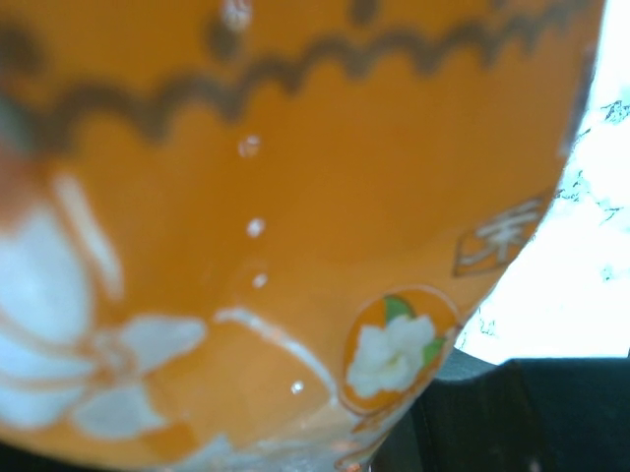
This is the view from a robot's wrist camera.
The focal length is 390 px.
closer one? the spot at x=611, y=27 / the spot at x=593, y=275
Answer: It's the spot at x=593, y=275.
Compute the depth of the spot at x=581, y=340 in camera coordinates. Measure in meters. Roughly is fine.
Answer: Around 0.21 meters.
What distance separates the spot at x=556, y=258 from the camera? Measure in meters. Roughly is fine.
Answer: Around 0.22 meters.
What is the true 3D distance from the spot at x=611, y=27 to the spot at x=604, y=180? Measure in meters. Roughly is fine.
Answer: Around 0.11 meters.
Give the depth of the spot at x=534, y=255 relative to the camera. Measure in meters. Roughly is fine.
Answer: Approximately 0.22 meters.
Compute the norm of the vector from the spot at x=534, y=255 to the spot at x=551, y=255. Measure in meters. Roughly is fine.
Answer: It comes to 0.01 meters.
